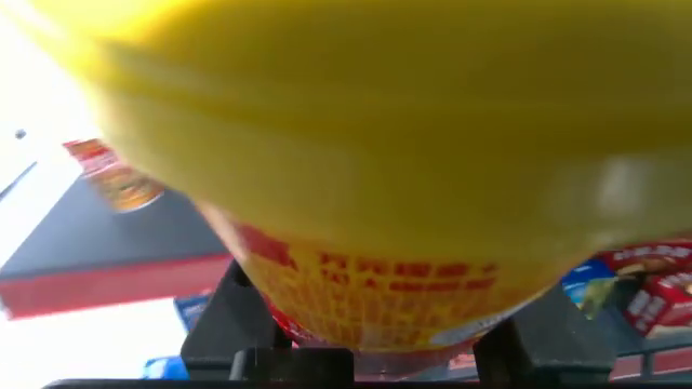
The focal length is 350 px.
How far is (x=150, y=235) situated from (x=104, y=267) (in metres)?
0.052

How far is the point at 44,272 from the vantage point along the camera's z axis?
1.179ft

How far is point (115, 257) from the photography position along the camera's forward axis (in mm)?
365

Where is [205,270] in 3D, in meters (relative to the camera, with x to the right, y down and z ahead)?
(-0.142, 0.076, 0.368)

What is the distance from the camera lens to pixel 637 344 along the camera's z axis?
2.112 ft

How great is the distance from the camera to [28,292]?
366 millimetres

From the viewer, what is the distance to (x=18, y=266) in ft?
1.181

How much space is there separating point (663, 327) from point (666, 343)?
2.6cm

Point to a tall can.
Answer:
[368,161]

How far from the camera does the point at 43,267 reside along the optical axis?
35.9cm

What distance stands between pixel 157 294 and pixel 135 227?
0.081 meters

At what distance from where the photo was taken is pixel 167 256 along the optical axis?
1.198 ft

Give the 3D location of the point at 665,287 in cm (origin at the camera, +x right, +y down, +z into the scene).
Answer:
(56.6, 16.2, 62.5)

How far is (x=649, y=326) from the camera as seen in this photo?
25.27 inches

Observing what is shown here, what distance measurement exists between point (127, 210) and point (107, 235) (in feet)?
0.129
